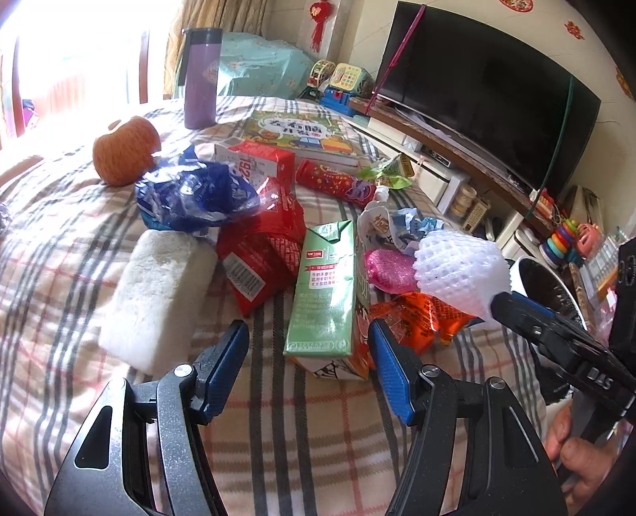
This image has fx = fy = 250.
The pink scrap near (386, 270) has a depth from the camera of 0.180 m.
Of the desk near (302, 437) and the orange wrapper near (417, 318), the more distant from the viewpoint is the orange wrapper.
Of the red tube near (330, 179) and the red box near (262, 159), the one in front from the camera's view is the red box.
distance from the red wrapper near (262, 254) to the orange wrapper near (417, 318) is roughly 0.102 m
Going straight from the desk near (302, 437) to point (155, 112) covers 0.620 m.
